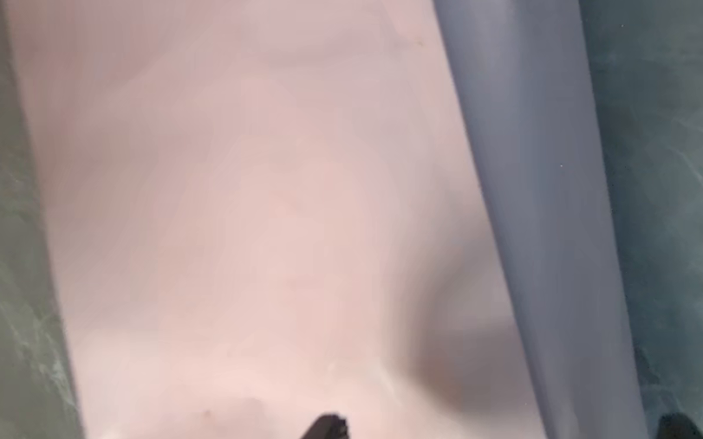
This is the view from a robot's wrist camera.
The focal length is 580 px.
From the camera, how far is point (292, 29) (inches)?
4.6 in.
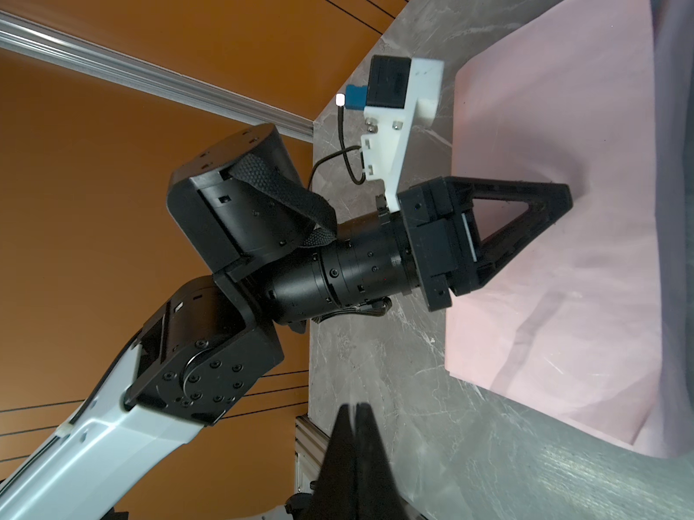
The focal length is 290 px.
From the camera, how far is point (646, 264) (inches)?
6.0 in.
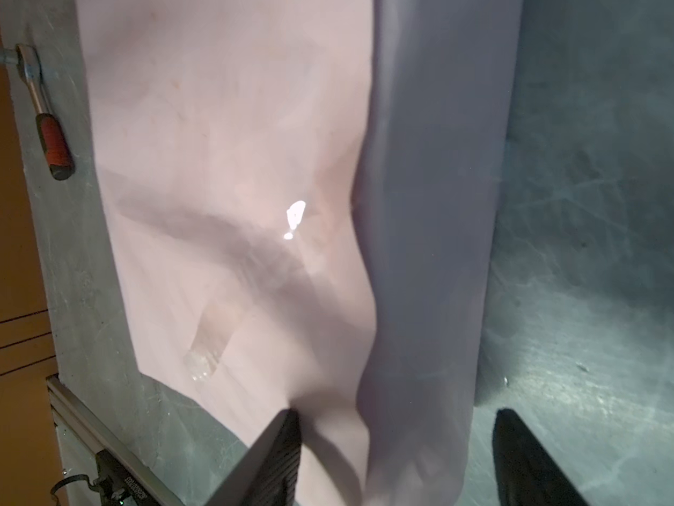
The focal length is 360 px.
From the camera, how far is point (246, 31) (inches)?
3.1 in.
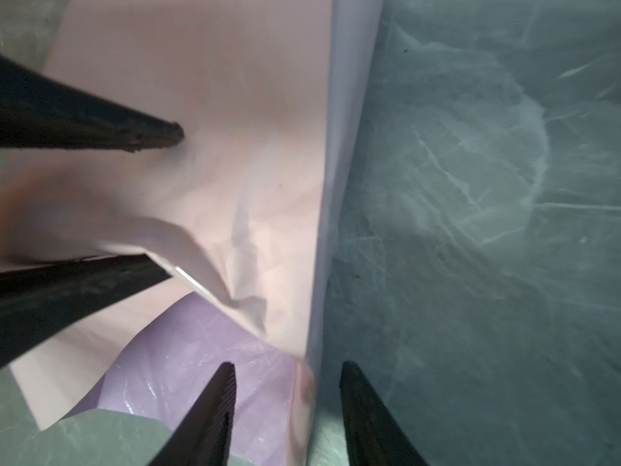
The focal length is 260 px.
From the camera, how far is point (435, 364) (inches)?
4.9 in.
